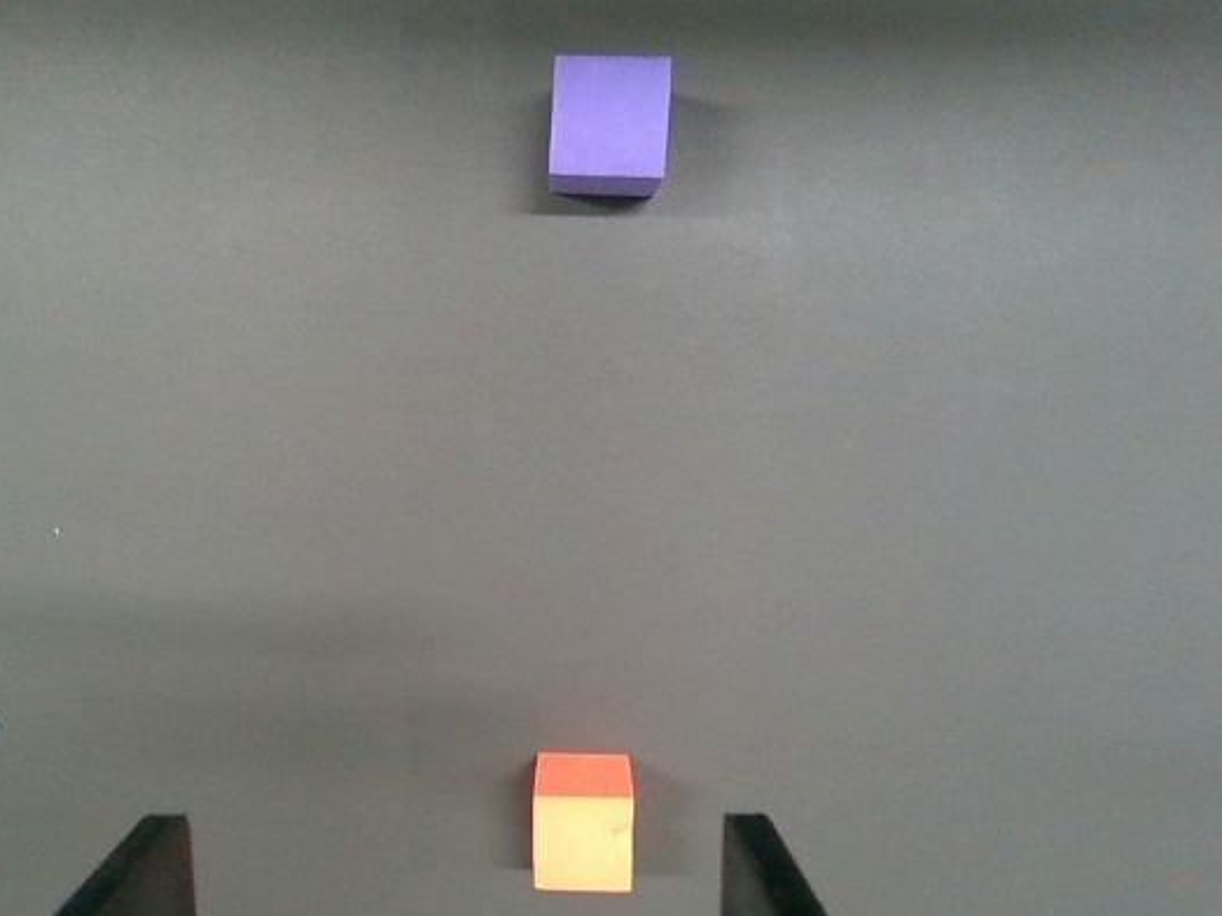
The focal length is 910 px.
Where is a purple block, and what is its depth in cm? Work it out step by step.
Position in the image: (611, 101)
Edges: (553, 122), (667, 128)
Apparent span = √((667 − 553)² + (128 − 122)²) = 114 px
Physical span ≈ 6.0 cm
Depth = focal length × physical span ÷ apparent span = 910 × 6.0 ÷ 114 = 47.9 cm
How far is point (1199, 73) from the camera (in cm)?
49.7
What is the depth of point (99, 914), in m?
0.118
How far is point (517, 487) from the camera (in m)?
0.570
